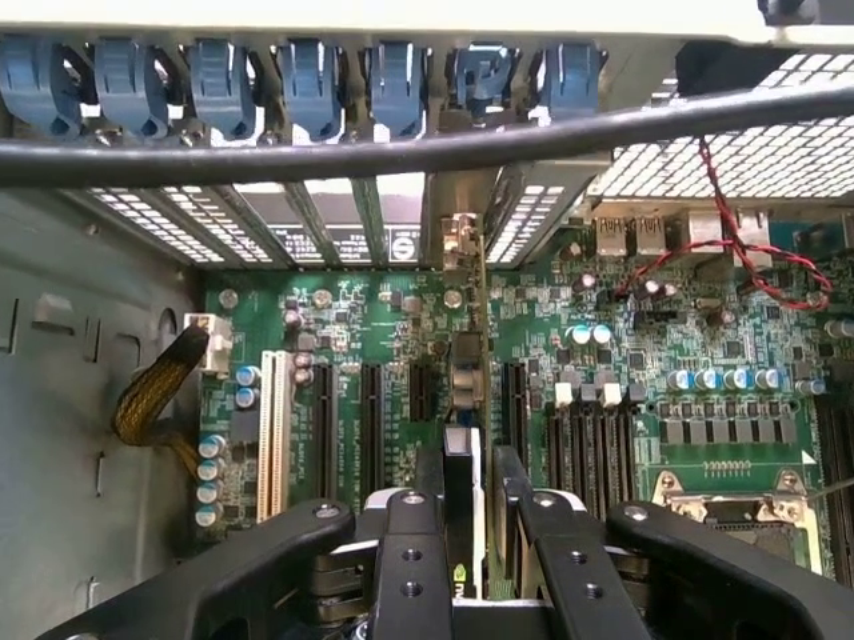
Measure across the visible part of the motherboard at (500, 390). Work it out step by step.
Real size ≈ 27.4 cm
Edges: (206, 375), (819, 407)
Size in pixels = √((819 − 206)² + (407 − 375)²) = 614 px
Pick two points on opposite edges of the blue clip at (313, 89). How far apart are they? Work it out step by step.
Real size ≈ 1.2 cm
Edges: (283, 93), (336, 87)
Size in pixels = √((336 − 283)² + (93 − 87)²) = 53 px
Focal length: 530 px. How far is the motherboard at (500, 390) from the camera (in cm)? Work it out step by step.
Depth = focal length × real size ÷ size in pixels = 530 × 27.4 ÷ 614 = 23.7 cm
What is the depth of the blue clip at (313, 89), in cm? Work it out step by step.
Depth = focal length × real size ÷ size in pixels = 530 × 1.2 ÷ 53 = 12.0 cm
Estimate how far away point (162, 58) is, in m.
0.116
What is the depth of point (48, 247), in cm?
14.3
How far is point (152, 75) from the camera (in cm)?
11.7
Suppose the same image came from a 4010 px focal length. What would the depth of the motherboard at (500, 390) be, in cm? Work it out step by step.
Depth = focal length × real size ÷ size in pixels = 4010 × 27.4 ÷ 614 = 178.9 cm
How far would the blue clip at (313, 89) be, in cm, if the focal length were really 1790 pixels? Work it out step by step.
Depth = focal length × real size ÷ size in pixels = 1790 × 1.2 ÷ 53 = 40.5 cm
